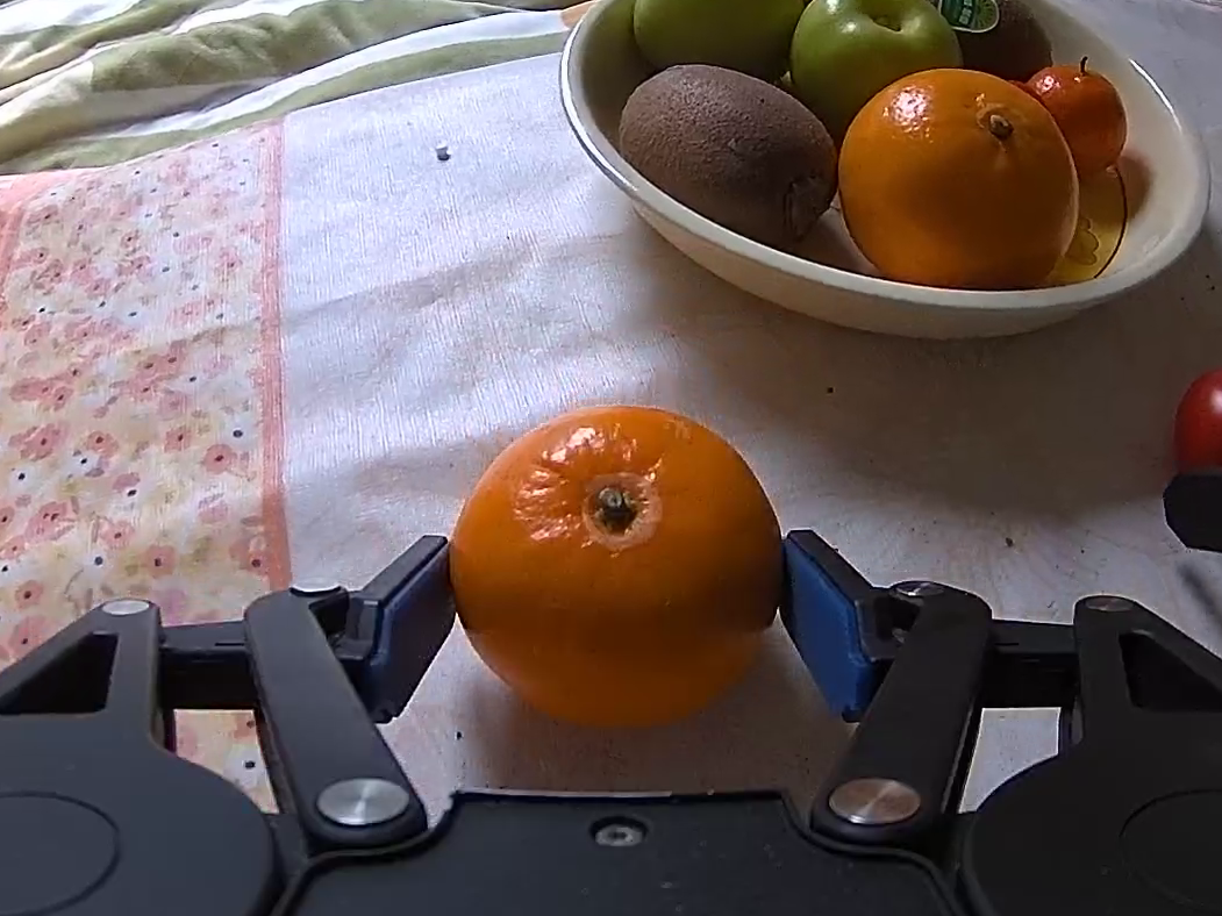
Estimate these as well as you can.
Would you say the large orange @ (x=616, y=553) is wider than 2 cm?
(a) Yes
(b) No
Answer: (a)
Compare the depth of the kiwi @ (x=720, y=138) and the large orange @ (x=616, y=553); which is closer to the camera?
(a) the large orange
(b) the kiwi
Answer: (a)
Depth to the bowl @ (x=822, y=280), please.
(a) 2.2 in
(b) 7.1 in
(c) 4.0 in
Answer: (b)
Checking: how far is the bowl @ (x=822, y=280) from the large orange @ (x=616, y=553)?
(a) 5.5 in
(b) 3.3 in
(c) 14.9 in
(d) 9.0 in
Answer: (b)
